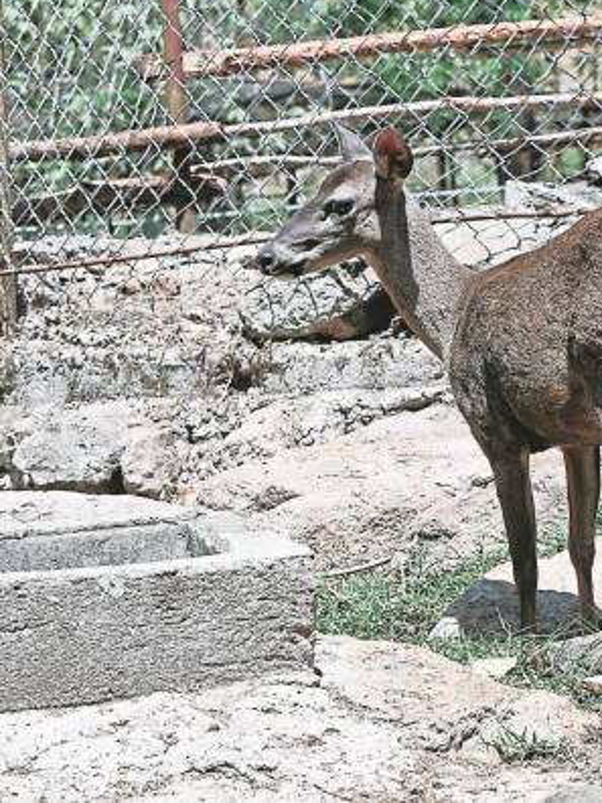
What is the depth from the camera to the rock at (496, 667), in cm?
1303.9
